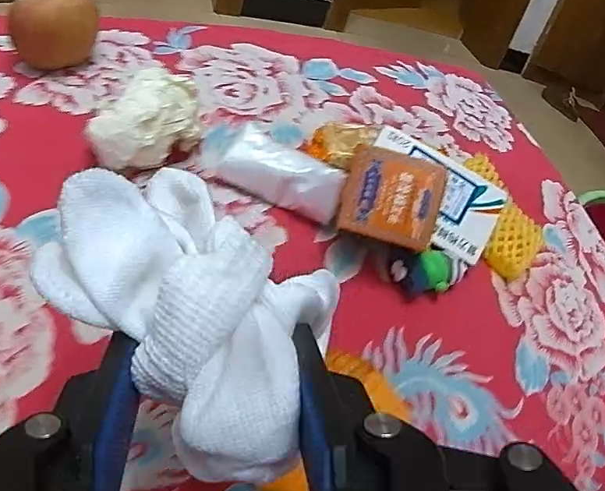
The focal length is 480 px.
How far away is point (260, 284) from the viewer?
4.19 inches

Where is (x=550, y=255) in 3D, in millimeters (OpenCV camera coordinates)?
(187, 10, 327)

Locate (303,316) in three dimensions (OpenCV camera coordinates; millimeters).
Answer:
(0, 17, 113)

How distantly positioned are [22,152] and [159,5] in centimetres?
163.7

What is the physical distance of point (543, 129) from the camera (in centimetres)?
187.4

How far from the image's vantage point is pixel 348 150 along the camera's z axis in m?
0.302

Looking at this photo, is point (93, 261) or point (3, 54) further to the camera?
point (3, 54)

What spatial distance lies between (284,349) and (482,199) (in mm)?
211

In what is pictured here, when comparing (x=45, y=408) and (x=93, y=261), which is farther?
(x=45, y=408)

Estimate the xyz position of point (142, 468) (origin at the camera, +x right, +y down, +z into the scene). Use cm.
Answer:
(-5.7, 8.6, 16.0)

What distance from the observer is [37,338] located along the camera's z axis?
178 mm

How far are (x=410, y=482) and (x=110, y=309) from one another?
68 millimetres

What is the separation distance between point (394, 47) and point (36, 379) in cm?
204.0

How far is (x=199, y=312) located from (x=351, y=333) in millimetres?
148

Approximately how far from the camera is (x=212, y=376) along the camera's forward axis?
3.61 inches

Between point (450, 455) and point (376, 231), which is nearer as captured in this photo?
point (450, 455)

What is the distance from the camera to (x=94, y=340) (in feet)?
0.615

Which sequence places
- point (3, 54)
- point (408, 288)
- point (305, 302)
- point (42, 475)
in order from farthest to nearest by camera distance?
point (3, 54), point (408, 288), point (305, 302), point (42, 475)

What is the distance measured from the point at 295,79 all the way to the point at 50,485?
1.192 feet

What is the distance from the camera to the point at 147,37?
36.7 centimetres

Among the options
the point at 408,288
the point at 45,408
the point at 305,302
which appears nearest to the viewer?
the point at 305,302

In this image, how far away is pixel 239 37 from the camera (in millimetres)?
405

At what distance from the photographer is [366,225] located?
234 millimetres
